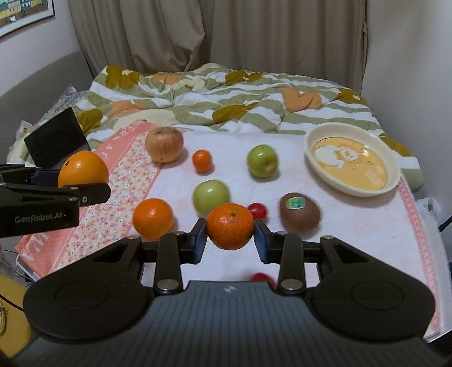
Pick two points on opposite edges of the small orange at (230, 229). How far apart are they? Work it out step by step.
Actual span: about 3.1 cm
Edges: (230, 203), (230, 249)
Span in pixels = 249 - 203 = 46 px
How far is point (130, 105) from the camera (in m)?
0.934
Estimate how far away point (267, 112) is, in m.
0.792
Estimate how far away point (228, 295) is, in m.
0.053
